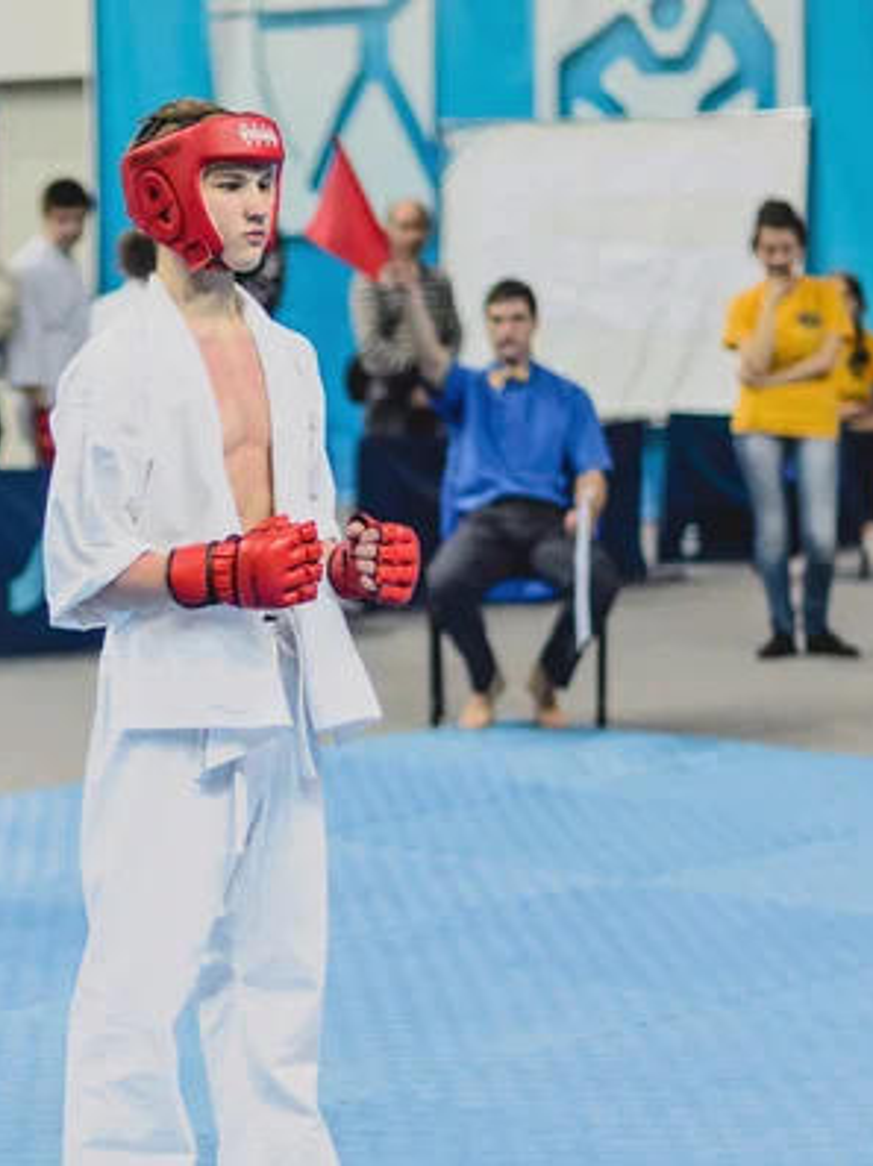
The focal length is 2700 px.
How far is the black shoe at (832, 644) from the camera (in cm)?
1099.2
